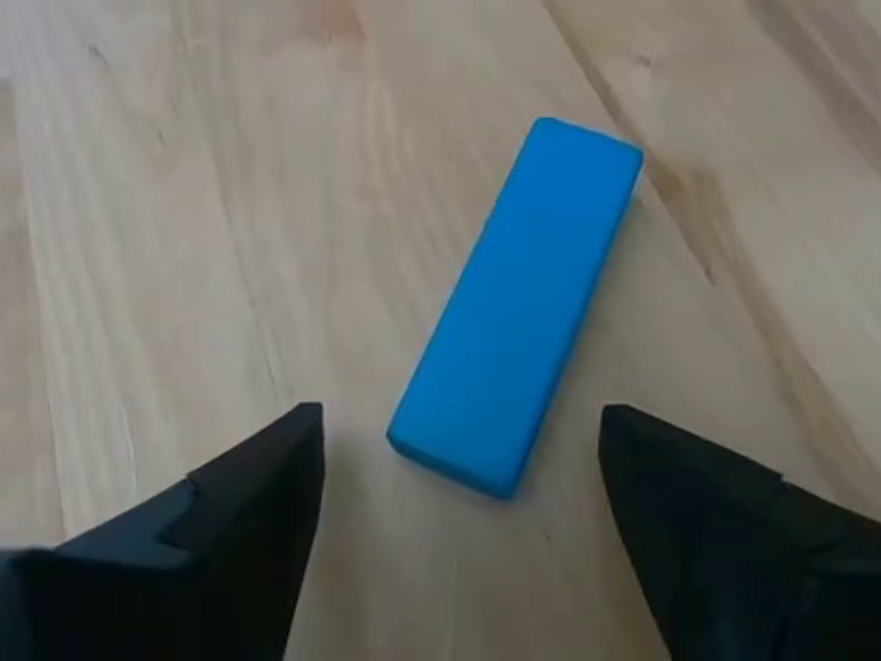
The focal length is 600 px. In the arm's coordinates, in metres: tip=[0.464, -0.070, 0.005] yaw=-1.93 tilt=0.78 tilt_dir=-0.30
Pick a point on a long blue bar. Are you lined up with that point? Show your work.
Long blue bar: at (516, 305)
Where the gripper would land if lowered straight down: (467, 440)
Gap right in the picture ≈ 0.011 m
Gap up in the picture ≈ 0.023 m
Picture right, in the arm's axes = (cos(yaw), sin(yaw)) = (cos(-1.93), sin(-1.93)) = (-0.352, -0.936)
Picture up, in the arm's axes = (-sin(yaw), cos(yaw)) = (0.936, -0.352)
Move = gap right × picture right + gap up × picture up = 0.011 × (-0.352, -0.936) + 0.023 × (0.936, -0.352) = (0.018, -0.018) m
New position = tip + move = (0.464, -0.070) + (0.018, -0.018) = (0.482, -0.088) m
Length of the move = √(0.018² + (-0.018)²) = 0.025 m
Lined up (within 0.02 m)? 0.025 ≥ 0.02, so no
